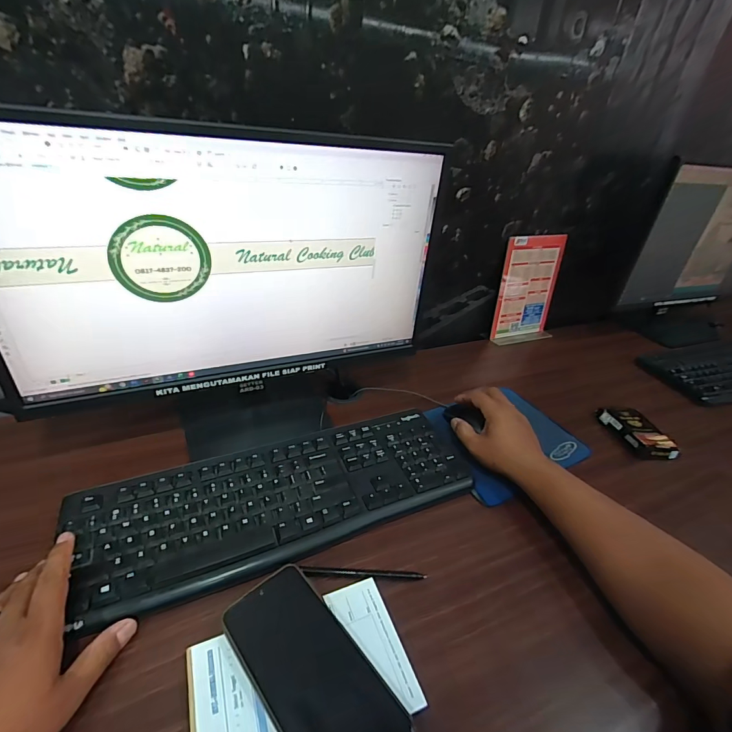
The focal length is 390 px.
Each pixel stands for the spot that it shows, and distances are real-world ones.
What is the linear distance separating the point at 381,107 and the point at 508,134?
23.3 centimetres

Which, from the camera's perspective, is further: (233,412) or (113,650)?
(233,412)

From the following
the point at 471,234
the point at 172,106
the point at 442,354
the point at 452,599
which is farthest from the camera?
the point at 442,354

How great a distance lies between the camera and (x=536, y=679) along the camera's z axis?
34.0cm

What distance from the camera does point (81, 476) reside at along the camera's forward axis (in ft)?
1.628

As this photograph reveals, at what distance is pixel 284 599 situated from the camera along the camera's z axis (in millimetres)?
349

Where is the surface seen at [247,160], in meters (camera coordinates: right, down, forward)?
(-0.117, -0.204, 0.387)

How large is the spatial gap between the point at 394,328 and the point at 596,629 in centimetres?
40.9

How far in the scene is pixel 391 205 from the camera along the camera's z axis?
476mm

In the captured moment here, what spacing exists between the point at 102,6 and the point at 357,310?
0.407 m

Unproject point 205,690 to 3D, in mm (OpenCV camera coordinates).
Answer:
(-123, 249, 301)

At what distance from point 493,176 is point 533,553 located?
0.573 m

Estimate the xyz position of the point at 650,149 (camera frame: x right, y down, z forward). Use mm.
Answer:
(546, -416, 750)

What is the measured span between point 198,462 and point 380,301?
0.314 m

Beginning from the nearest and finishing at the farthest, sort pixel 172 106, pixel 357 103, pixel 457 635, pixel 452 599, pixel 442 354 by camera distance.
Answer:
pixel 457 635
pixel 452 599
pixel 172 106
pixel 357 103
pixel 442 354

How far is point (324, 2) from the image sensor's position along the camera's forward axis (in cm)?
44.7

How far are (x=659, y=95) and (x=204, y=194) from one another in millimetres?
826

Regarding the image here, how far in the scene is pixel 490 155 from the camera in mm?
634

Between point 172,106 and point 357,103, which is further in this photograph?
point 357,103

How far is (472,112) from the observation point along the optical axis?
57.9 cm

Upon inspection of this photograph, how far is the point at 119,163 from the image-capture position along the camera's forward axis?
0.347 meters

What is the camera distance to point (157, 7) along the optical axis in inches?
15.54
